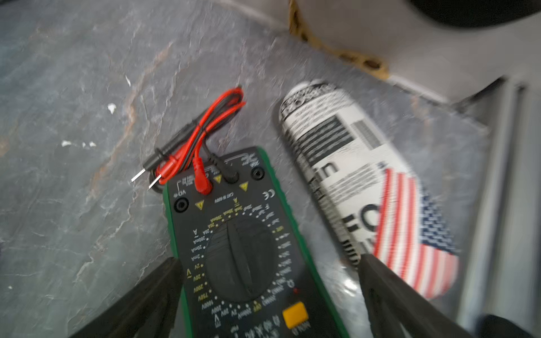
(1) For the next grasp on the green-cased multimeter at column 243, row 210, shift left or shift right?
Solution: left
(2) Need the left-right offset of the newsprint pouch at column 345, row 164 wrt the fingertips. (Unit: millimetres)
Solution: 48 millimetres to the right
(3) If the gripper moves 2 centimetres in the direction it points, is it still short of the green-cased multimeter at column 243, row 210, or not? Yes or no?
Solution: yes
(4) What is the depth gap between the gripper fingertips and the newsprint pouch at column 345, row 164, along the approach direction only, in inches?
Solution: around 1.8 inches
